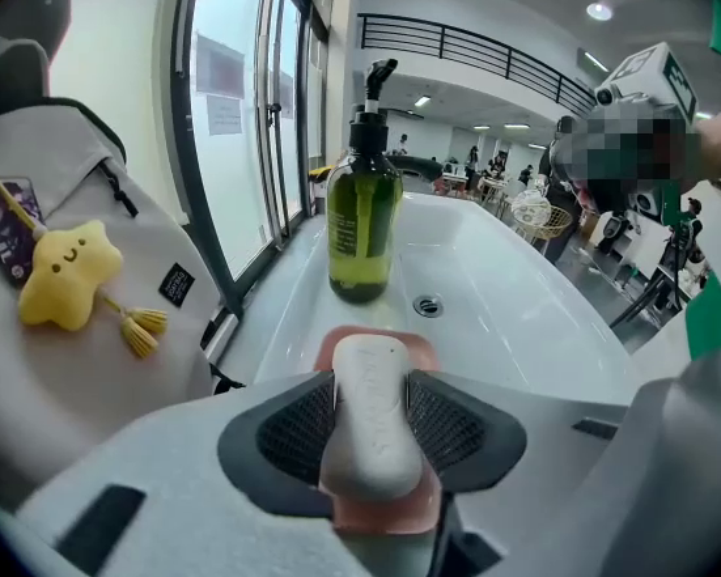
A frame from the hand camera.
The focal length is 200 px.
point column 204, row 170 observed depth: 0.744 metres
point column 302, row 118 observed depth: 1.579 metres
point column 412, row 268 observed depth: 0.449 metres
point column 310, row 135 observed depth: 2.074 metres
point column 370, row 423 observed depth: 0.093 metres
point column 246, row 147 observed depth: 1.006 metres
